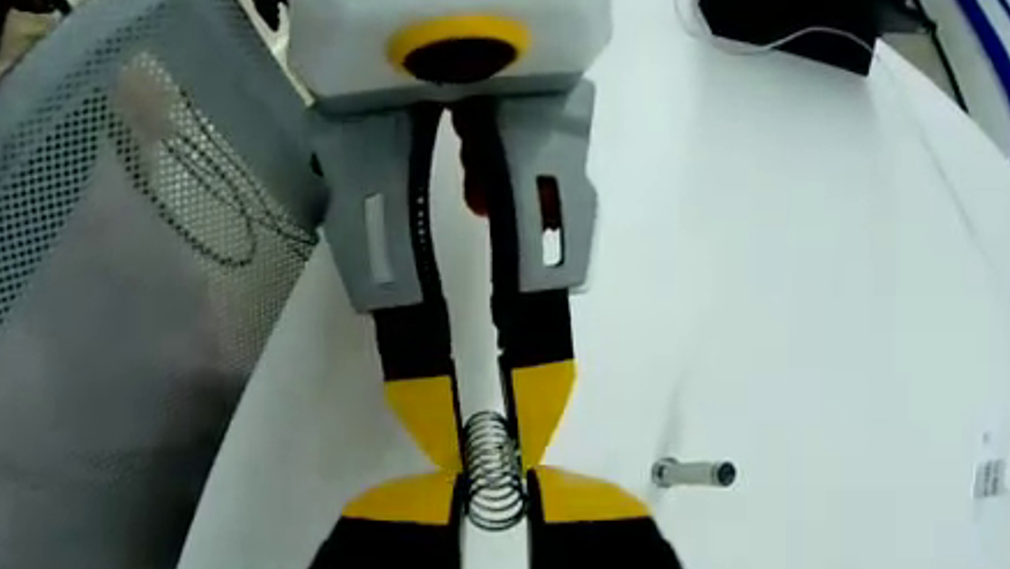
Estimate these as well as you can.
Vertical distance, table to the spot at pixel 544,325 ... 10 cm.
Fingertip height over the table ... 11 cm.
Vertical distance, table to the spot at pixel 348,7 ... 19 cm.
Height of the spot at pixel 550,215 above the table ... 12 cm.
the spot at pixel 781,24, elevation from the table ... 3 cm.
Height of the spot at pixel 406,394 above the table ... 9 cm.
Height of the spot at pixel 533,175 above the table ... 12 cm.
